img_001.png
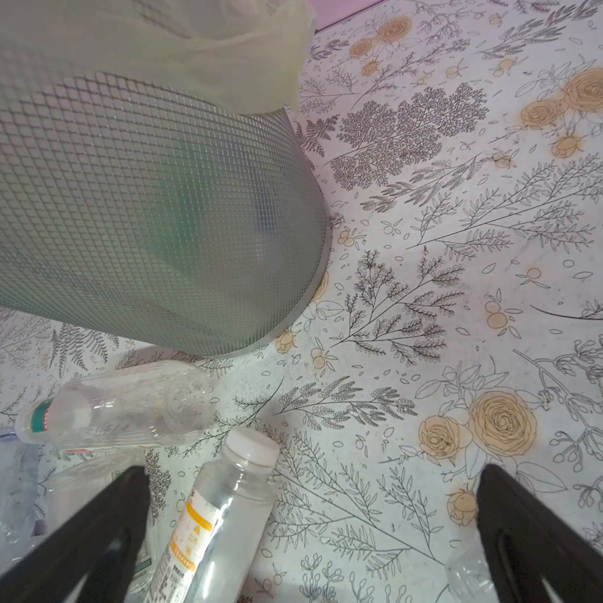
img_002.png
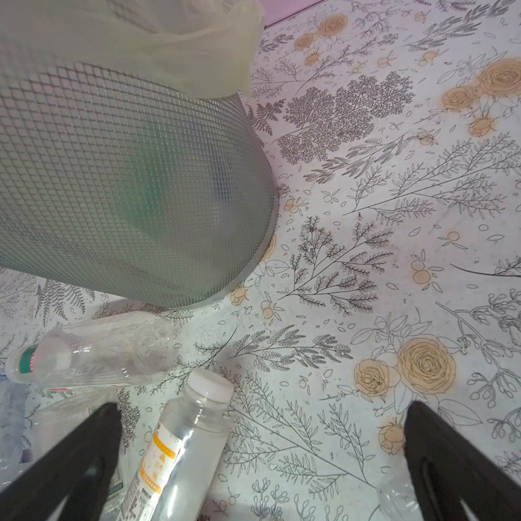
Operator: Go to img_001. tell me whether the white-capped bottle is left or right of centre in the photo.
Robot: left
